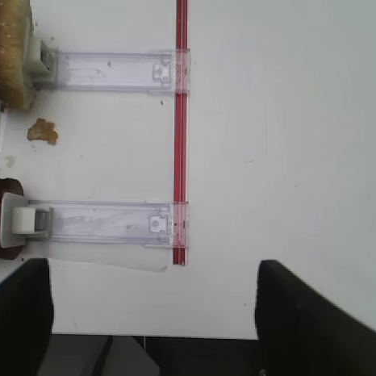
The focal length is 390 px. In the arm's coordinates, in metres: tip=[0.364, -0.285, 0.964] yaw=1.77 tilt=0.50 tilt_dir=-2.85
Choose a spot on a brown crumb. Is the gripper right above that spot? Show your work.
Brown crumb: at (43, 130)
Where the gripper would land: (164, 250)
Gap right in the image ≈ -0.105 m
Gap up in the image ≈ 0.102 m
Image right, in the arm's axes = (cos(yaw), sin(yaw)) = (cos(1.77), sin(1.77)) = (-0.198, 0.980)
Image up, in the arm's axes = (-sin(yaw), cos(yaw)) = (-0.980, -0.198)
Move = gap right * image right + gap up * image up = -0.105 * (-0.198, 0.980) + 0.102 * (-0.980, -0.198) = (-0.079, -0.123) m
New position = tip + move = (0.364, -0.285) + (-0.079, -0.123) = (0.285, -0.408) m
Distance to move = sqrt((-0.079)^2 + (-0.123)^2) = 0.146 m
Lined up (within 0.02 m)? 0.146 >= 0.02, so no
